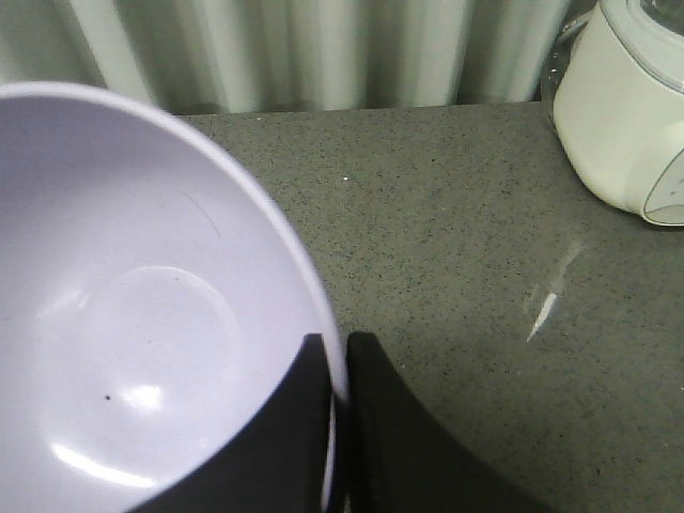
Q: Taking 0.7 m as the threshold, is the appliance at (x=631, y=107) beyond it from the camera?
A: Nope
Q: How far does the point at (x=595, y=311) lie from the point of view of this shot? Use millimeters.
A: About 501 mm
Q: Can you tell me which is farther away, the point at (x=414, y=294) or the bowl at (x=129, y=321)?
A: The point at (x=414, y=294)
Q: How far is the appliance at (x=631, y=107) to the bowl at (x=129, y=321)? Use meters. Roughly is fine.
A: About 0.46 m
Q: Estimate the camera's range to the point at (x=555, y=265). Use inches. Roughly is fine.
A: About 21 in
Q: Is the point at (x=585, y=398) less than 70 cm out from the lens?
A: Yep
